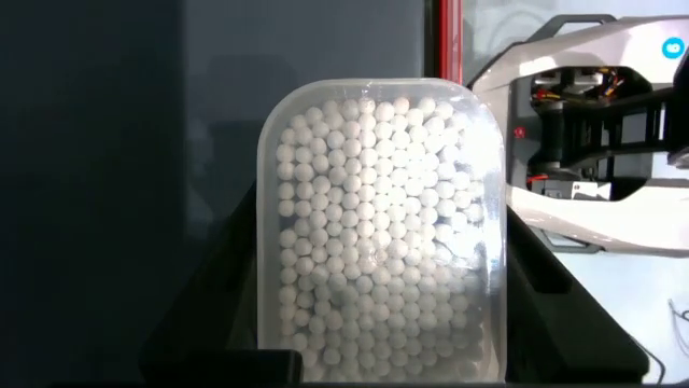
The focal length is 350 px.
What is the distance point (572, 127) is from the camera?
0.83 metres

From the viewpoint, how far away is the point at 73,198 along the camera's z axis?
0.21 meters

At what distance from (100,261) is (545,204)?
87.4 centimetres

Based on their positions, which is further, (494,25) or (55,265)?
(494,25)

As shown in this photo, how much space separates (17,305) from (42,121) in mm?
113

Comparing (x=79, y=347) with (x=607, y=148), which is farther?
(x=607, y=148)

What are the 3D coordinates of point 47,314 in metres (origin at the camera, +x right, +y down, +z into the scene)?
(-0.180, 0.069, 0.216)

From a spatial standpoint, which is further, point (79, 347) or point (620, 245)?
point (620, 245)

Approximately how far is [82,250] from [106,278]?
0.073 feet

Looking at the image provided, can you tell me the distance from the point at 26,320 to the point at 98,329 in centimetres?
4.5

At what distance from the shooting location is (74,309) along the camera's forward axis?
0.21m

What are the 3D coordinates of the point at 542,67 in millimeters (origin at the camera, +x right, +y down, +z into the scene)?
(456, -307, 804)

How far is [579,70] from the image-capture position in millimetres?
833

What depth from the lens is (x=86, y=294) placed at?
21.4 centimetres

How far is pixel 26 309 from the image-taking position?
216mm

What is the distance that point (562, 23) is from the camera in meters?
0.86

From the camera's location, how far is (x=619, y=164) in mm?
850

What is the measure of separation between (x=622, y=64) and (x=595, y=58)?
57mm

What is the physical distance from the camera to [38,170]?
20.8 cm

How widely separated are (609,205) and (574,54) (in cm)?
35.2

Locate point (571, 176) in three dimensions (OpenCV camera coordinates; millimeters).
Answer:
(556, -61, 856)
